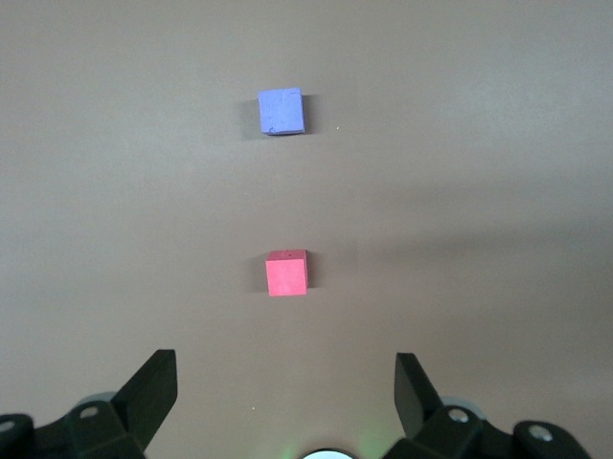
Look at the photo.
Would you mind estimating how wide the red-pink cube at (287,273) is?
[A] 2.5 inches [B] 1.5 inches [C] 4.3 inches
[A]
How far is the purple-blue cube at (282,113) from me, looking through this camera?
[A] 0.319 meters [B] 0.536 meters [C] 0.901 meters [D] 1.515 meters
[B]
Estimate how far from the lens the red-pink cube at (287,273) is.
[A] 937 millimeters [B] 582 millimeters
[B]
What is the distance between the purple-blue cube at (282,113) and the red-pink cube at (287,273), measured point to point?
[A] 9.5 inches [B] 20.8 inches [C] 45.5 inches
[A]
